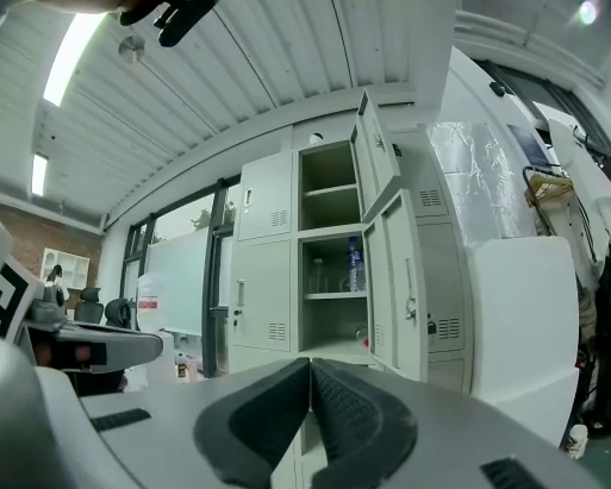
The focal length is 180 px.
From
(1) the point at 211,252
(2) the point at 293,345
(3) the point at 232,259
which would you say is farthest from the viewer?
(1) the point at 211,252

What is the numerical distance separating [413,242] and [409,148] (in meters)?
0.557

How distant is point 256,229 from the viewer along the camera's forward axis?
777mm

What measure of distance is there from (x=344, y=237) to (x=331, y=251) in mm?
198

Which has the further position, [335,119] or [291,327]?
[335,119]

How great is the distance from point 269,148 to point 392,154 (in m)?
1.680

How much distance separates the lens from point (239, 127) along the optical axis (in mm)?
1757

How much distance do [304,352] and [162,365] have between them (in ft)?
4.580

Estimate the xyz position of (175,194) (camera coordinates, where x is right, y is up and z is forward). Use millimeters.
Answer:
(-1896, 781, 2335)

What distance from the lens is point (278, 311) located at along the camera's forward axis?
2.065ft

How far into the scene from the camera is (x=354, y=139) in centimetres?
74.7

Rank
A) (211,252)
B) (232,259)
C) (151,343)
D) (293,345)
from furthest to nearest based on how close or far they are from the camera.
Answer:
(211,252)
(232,259)
(293,345)
(151,343)

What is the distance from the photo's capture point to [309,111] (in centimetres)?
152.3

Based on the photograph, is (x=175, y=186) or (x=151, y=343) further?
(x=175, y=186)

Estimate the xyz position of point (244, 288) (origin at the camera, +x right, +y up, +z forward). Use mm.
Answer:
(-251, -177, 706)

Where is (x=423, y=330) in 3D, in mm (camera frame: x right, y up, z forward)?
(227, -159, 282)

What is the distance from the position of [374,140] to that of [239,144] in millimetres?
1673

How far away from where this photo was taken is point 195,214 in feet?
7.206

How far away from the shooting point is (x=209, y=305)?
1.579 meters

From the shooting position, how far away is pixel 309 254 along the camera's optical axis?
0.810 meters

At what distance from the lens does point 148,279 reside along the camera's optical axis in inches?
48.46

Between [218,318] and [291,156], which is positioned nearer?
[291,156]

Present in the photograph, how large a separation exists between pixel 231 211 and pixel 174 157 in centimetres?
120.3
